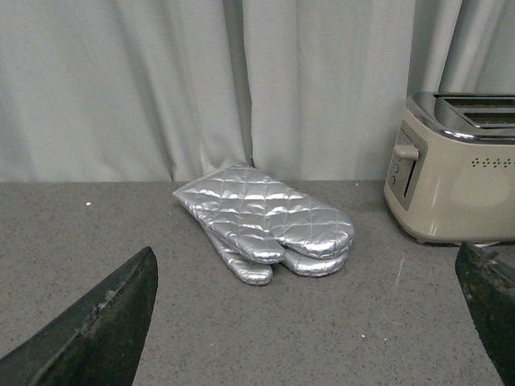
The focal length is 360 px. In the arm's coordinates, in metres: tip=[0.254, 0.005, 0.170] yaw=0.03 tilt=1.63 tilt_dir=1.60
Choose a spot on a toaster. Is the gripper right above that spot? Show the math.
Toaster: pixel (475, 171)
Going straight down, the gripper lands: below the picture
Error right in the picture: about 0.257 m
Error up in the picture: about 0.330 m
Picture right, in the arm's axes = (cos(yaw), sin(yaw)) = (cos(0.03), sin(0.03)) = (1.000, 0.030)
Picture up, in the arm's axes = (-sin(yaw), cos(yaw)) = (-0.030, 1.000)
Move = error right * picture right + error up * picture up = 0.257 * (1.000, 0.030) + 0.330 * (-0.030, 1.000) = (0.247, 0.338) m
Goal = tip + move = (0.254, 0.005) + (0.247, 0.338) = (0.501, 0.343) m
Length of the move = sqrt(0.247^2 + 0.338^2) = 0.419 m
Lined up (within 0.02 m)? 0.419 >= 0.02, so no
